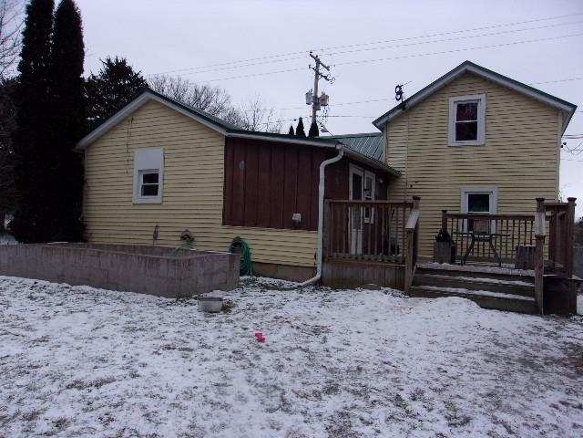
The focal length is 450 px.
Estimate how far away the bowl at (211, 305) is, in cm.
628.9
